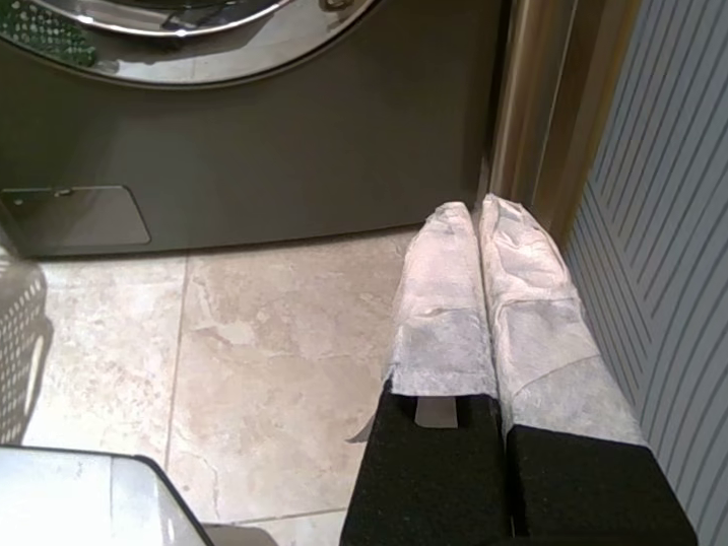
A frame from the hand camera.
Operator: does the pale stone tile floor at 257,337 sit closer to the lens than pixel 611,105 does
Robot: nope
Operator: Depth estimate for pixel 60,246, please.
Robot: about 93.1 centimetres
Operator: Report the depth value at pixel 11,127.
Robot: about 77.3 centimetres
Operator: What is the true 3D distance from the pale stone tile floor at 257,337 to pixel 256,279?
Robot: about 9.7 centimetres
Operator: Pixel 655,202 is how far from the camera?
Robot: about 31.4 centimetres
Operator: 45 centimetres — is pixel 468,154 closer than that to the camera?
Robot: nope
